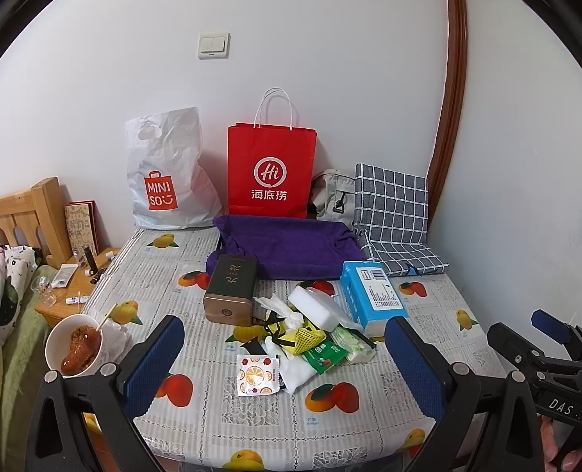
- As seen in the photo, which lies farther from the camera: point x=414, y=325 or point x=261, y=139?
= point x=261, y=139
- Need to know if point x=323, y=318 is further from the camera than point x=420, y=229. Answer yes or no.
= no
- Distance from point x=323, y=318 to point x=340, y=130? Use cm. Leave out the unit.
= 59.0
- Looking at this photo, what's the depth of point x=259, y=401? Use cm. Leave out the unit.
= 27.7
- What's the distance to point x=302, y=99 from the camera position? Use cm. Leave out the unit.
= 63.3
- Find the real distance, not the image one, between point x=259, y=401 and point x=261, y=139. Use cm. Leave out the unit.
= 56.0
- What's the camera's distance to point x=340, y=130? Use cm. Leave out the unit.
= 69.5
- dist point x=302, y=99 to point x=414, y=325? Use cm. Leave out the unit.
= 66.1
